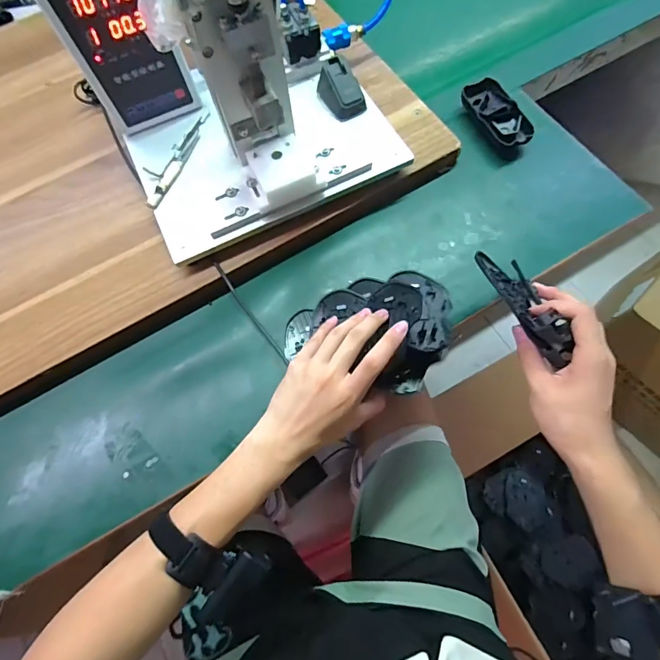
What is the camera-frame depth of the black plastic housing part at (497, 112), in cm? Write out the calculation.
Opposite edges: (471, 84), (524, 144)
Actual span across the line of sight ~ 10.6 cm
Span in the image = sqrt((524 - 471)**2 + (144 - 84)**2) = 80 px
Focal length ~ 410 px
Distance from the camera = focal length * actual span / span in the image = 410 * 10.6 / 80 = 54.3 cm
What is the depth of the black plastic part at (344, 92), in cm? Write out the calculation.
Opposite edges: (325, 60), (360, 114)
Actual span across the line of sight ~ 7.9 cm
Span in the image = sqrt((360 - 325)**2 + (114 - 60)**2) = 64 px
Distance from the camera = focal length * actual span / span in the image = 410 * 7.9 / 64 = 50.6 cm
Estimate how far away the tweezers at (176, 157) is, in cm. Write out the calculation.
Opposite edges: (209, 113), (147, 204)
Actual span across the line of sight ~ 13.5 cm
Span in the image = sqrt((209 - 147)**2 + (204 - 113)**2) = 110 px
Distance from the camera = focal length * actual span / span in the image = 410 * 13.5 / 110 = 50.3 cm
